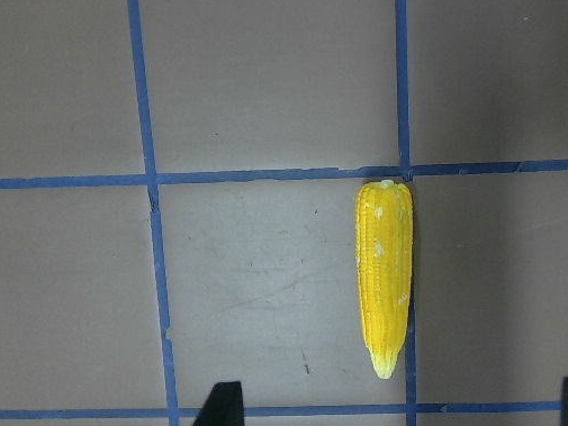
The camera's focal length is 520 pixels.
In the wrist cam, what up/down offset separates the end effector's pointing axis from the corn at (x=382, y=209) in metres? Up: 0.024 meters.
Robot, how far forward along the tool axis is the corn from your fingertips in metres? 0.279 meters.
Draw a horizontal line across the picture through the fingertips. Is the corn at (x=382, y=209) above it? Yes.
